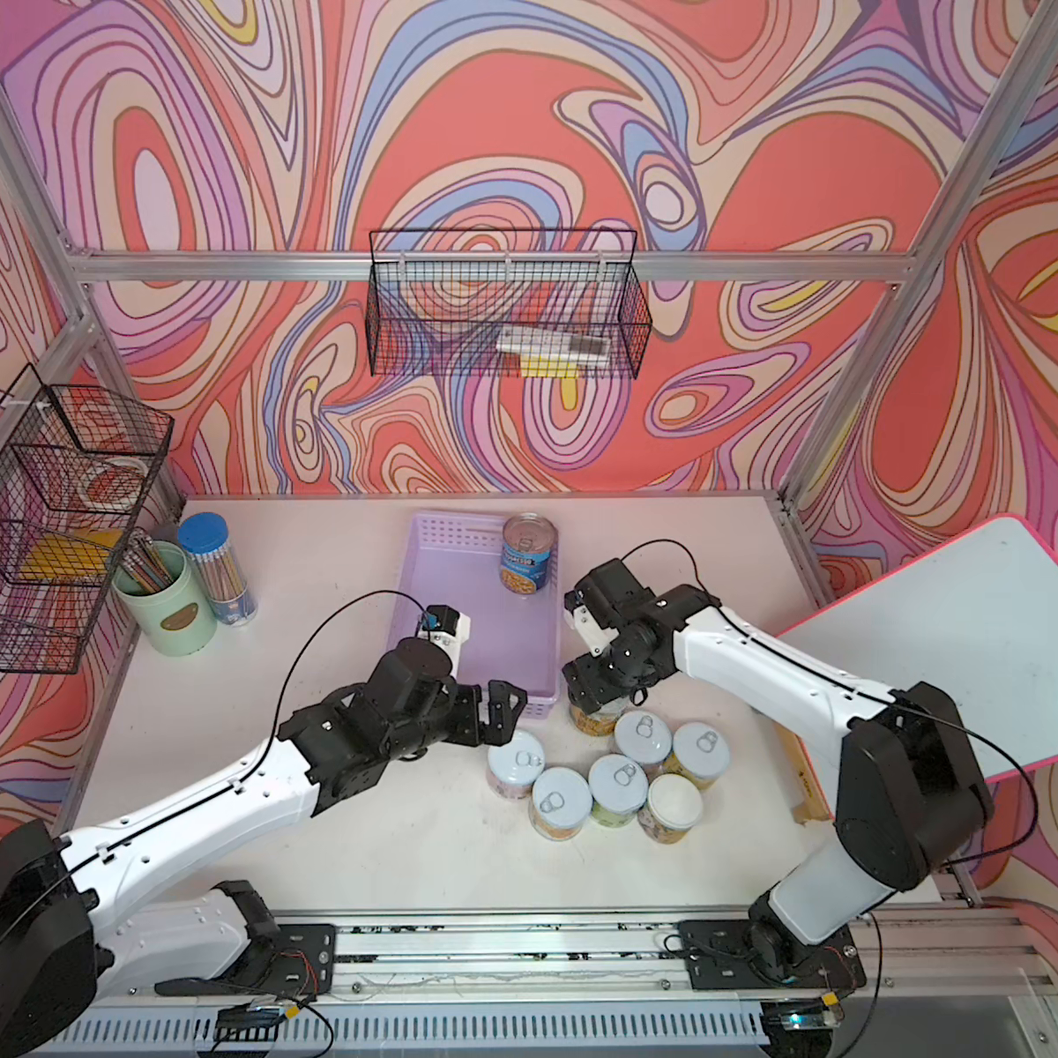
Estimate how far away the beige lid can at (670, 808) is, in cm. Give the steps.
Endpoints: (654, 840), (686, 776)
Real span ≈ 8.9 cm
Apparent span = √((686 - 654)² + (840 - 776)²) = 72 px
Focal length ≈ 650 px
Distance = focal length × real span / apparent span = 650 × 8.9 / 72 = 80.3 cm
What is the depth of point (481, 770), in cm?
90.4
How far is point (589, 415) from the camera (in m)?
1.141
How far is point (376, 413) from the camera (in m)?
1.121
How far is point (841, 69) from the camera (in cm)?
75.4
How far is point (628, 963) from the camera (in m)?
0.762
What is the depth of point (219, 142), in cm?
81.0
